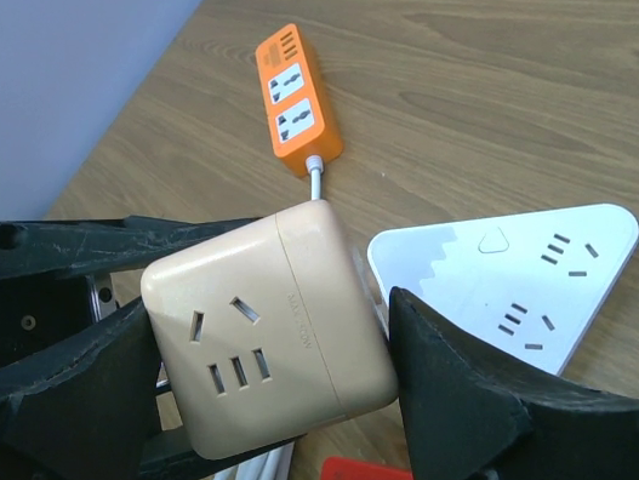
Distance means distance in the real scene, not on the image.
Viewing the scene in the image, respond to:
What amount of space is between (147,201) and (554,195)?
1.306 ft

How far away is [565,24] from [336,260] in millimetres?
310

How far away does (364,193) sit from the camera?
36.4 centimetres

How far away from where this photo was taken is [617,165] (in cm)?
27.7

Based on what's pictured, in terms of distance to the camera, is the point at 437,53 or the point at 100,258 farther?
the point at 437,53

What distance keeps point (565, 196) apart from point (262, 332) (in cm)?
23.3

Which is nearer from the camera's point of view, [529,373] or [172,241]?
[529,373]

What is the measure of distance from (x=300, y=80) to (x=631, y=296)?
291 mm

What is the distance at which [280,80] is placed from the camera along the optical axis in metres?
0.426

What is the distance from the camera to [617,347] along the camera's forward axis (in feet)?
0.790

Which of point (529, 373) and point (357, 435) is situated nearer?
point (529, 373)

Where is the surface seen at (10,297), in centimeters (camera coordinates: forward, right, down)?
(16.2, -10.9, 2.0)

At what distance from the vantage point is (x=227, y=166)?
0.466 meters

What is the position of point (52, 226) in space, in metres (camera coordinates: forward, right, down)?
(0.144, -0.083, -0.004)

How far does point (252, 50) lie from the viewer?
531 millimetres

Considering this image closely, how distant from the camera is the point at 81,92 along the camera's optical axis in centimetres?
65.7

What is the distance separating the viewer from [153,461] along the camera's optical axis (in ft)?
0.459

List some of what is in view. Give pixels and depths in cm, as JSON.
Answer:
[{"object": "plug", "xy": [267, 333], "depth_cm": 12.0}, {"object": "white triangular power strip", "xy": [511, 273], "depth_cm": 24.6}]
